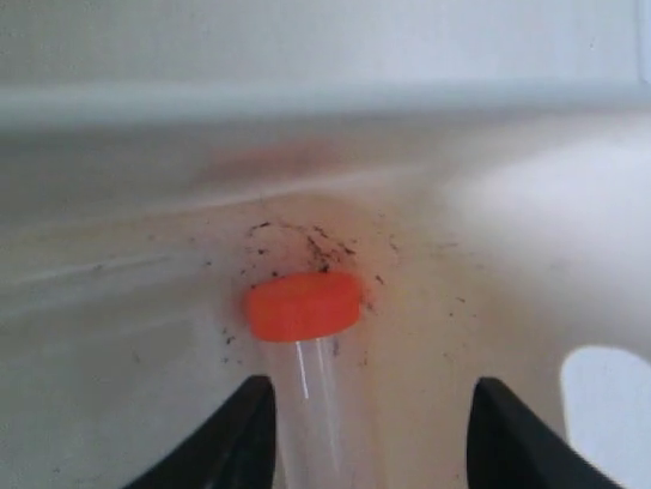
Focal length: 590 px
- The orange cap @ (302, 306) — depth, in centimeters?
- 17 centimeters
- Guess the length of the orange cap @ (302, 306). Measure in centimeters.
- 4 centimeters
